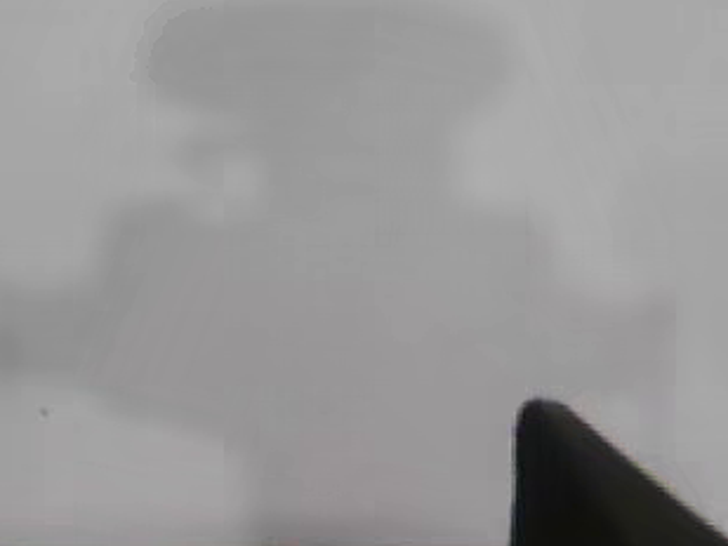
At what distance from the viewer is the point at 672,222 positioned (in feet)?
0.967

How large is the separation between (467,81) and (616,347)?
72 millimetres

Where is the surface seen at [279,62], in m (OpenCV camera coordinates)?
(-0.020, -0.051, 0.291)

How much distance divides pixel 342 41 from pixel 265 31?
0.75 inches

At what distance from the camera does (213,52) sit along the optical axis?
11.42 inches

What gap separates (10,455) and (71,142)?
7.7cm

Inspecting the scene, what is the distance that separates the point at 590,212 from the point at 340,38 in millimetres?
72

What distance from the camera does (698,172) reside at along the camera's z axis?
295 millimetres

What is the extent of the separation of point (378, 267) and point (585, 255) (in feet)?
0.160

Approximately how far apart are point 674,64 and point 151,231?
13.1 centimetres

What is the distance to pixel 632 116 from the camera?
0.964ft

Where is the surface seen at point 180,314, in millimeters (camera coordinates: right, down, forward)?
(-44, 10, 290)

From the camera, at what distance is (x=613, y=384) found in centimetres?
29.5

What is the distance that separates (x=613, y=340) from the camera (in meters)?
0.295

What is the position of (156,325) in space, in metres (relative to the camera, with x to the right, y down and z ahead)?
(-0.050, 0.013, 0.290)

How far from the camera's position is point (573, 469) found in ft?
0.358

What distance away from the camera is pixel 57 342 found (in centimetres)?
28.9

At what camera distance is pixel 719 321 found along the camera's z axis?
295 millimetres
